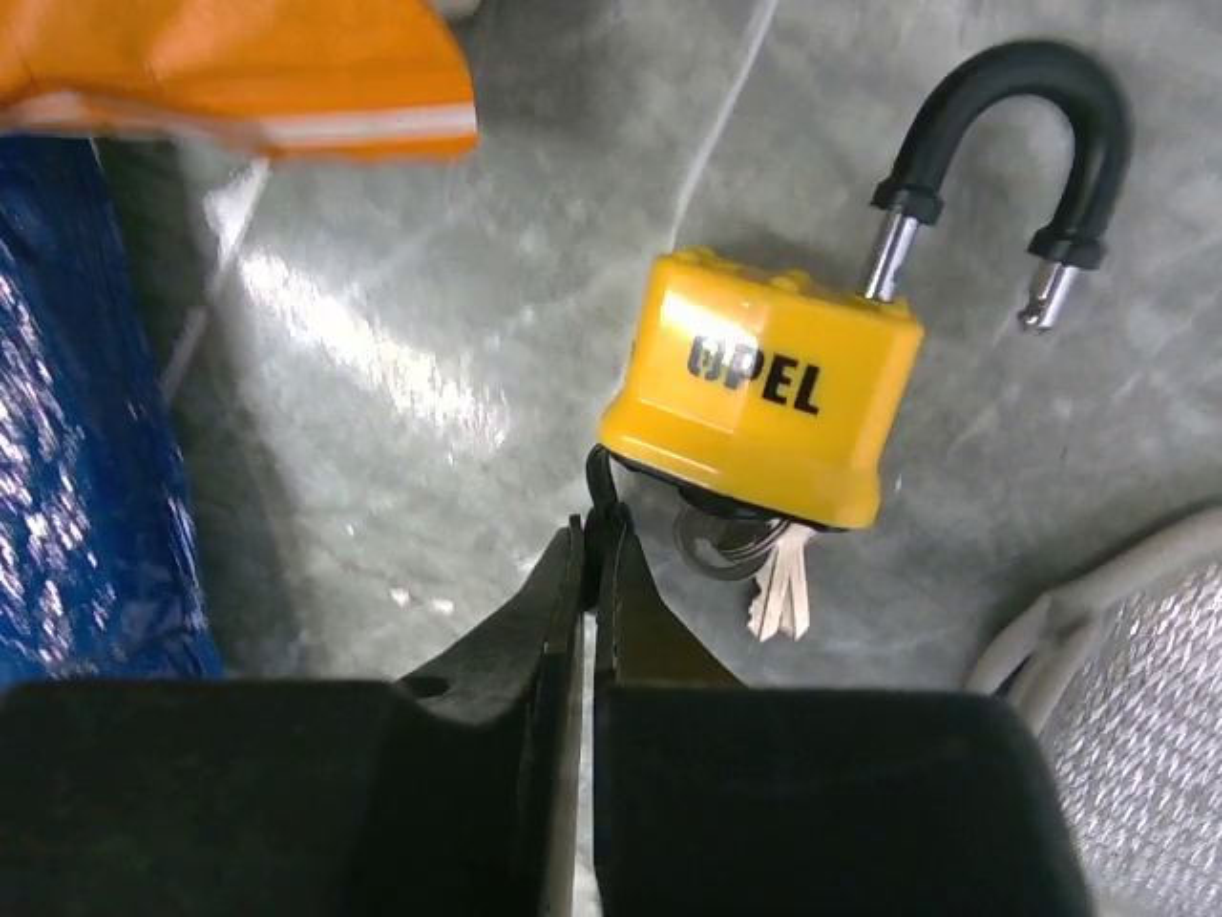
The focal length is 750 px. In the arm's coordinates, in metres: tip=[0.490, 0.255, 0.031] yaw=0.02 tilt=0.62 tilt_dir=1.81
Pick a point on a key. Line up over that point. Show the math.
Key: at (778, 589)
Where the gripper would land: (610, 525)
Gap right in the image ~ 0.037 m
Gap up in the image ~ -0.011 m
Image right, in the arm's axes = (cos(yaw), sin(yaw)) = (cos(0.02), sin(0.02)) = (1.000, 0.020)
Image up, in the arm's axes = (-sin(yaw), cos(yaw)) = (-0.020, 1.000)
Move = gap right * image right + gap up * image up = 0.037 * (1.000, 0.020) + (-0.011) * (-0.020, 1.000) = (0.037, -0.010) m
New position = tip + move = (0.490, 0.255) + (0.037, -0.010) = (0.527, 0.245) m
Length of the move = sqrt(0.037**2 + (-0.010)**2) = 0.038 m
Lined up before the move (within 0.02 m)? 0.038 >= 0.02, so no
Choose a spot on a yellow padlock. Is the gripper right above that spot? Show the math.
Yellow padlock: at (764, 392)
Where the gripper would land: (610, 525)
Gap right in the image ~ 0.031 m
Gap up in the image ~ 0.036 m
Image right, in the arm's axes = (cos(yaw), sin(yaw)) = (cos(0.02), sin(0.02)) = (1.000, 0.020)
Image up, in the arm's axes = (-sin(yaw), cos(yaw)) = (-0.020, 1.000)
Move = gap right * image right + gap up * image up = 0.031 * (1.000, 0.020) + 0.036 * (-0.020, 1.000) = (0.030, 0.037) m
New position = tip + move = (0.490, 0.255) + (0.030, 0.037) = (0.520, 0.292) m
Length of the move = sqrt(0.030**2 + 0.037**2) = 0.048 m
Lined up (within 0.02 m)? 0.048 >= 0.02, so no
